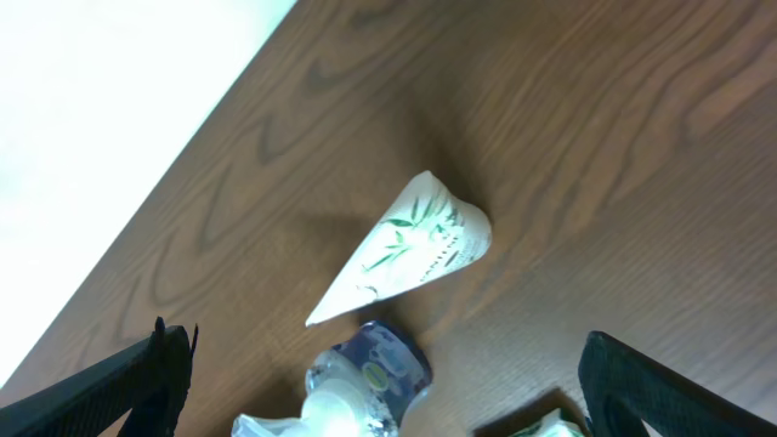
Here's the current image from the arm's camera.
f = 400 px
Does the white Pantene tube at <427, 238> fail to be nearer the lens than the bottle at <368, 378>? No.
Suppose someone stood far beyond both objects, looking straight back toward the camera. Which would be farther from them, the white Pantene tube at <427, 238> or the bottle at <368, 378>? The white Pantene tube.
